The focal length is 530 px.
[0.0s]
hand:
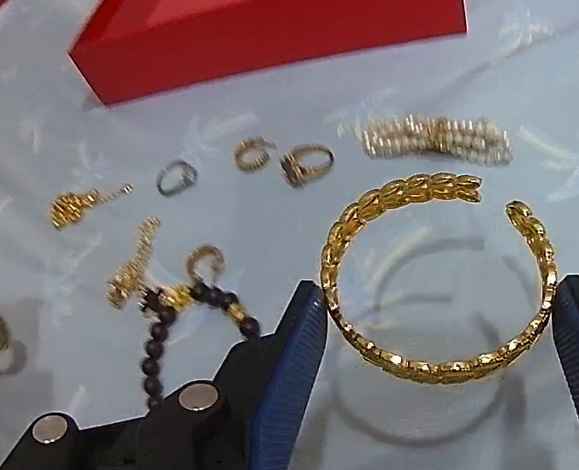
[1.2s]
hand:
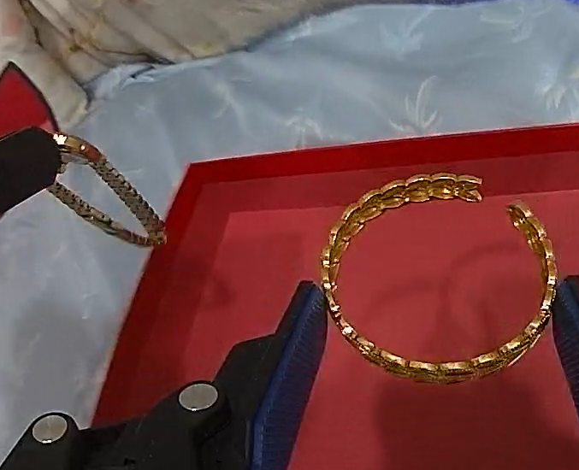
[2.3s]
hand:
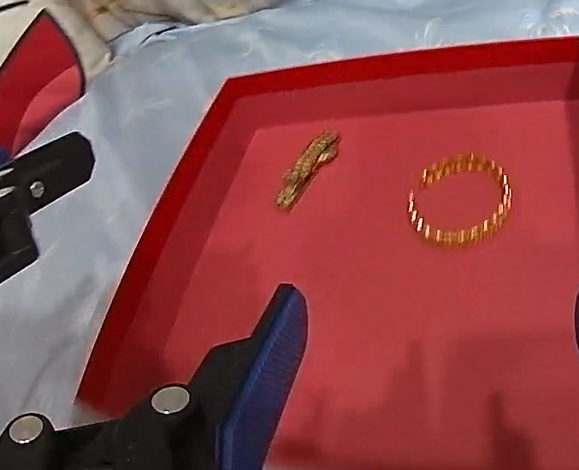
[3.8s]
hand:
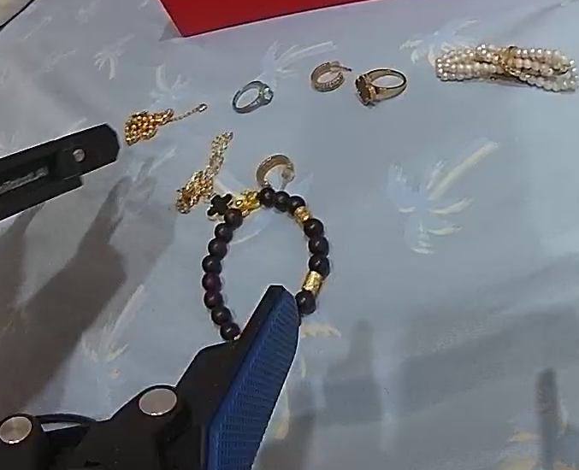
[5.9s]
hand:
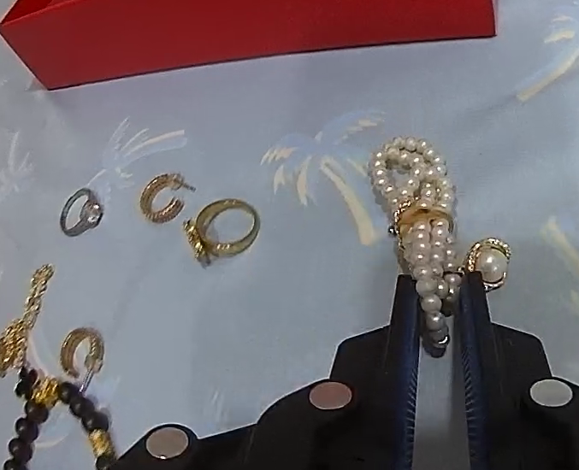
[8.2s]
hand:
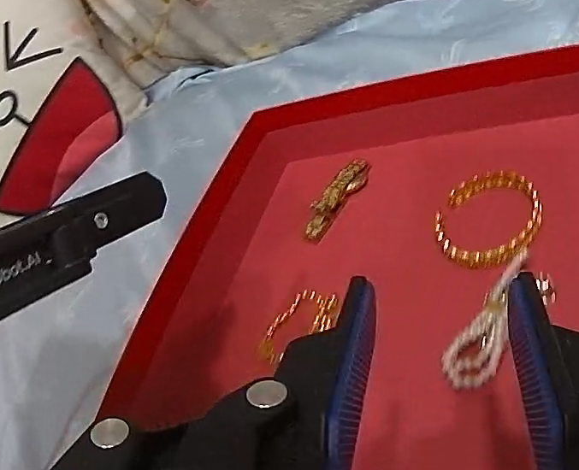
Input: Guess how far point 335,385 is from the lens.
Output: Its depth is about 8.6cm.
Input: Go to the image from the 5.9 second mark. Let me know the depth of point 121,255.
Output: Maybe 18.3cm.
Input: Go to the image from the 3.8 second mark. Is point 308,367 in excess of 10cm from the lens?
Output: Yes.
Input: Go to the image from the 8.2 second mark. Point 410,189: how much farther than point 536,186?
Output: Close to 5.0cm.
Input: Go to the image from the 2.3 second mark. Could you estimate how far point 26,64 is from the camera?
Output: The camera is 49.6cm from point 26,64.
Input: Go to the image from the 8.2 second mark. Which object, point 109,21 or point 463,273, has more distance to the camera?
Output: point 109,21
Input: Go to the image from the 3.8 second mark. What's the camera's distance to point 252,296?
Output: Around 20.9cm.
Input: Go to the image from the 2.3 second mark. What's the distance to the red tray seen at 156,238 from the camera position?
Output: Roughly 30.0cm from the viewpoint.
